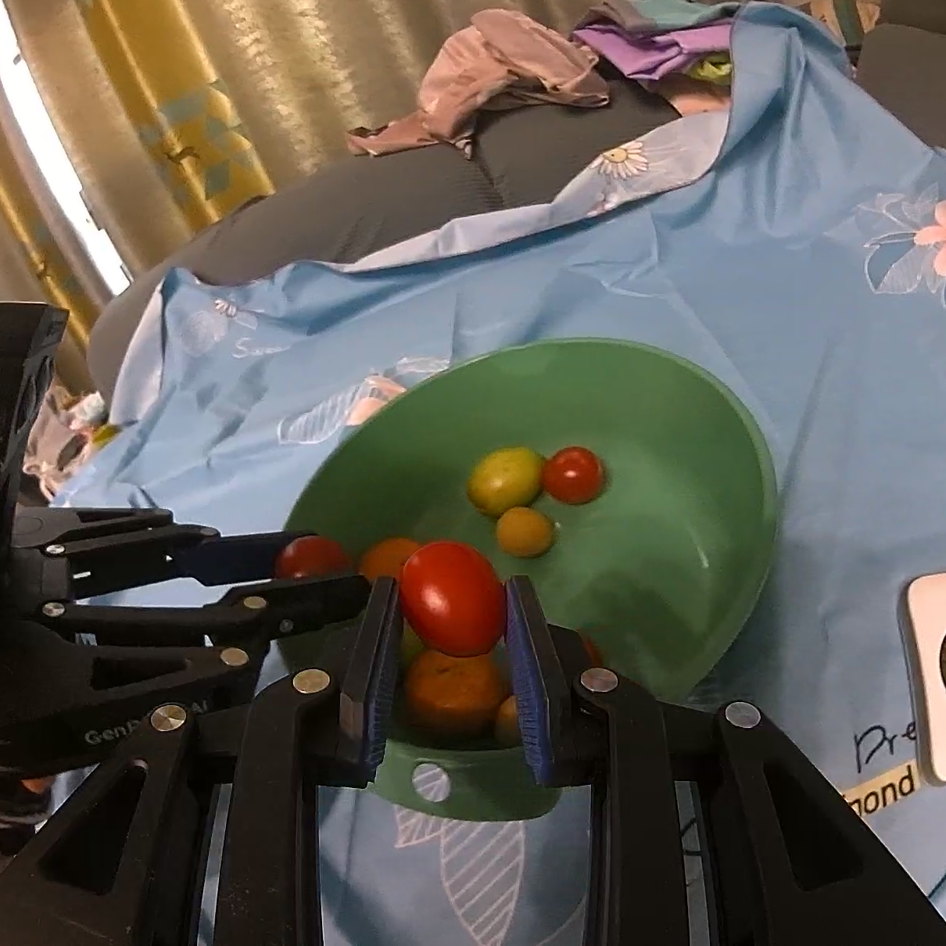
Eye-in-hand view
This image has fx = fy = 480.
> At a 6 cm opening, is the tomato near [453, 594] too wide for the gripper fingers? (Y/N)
N
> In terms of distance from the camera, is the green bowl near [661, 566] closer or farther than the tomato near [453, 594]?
farther
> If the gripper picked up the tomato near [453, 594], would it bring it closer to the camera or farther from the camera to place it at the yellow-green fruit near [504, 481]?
farther
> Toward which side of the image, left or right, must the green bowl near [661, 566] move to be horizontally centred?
left
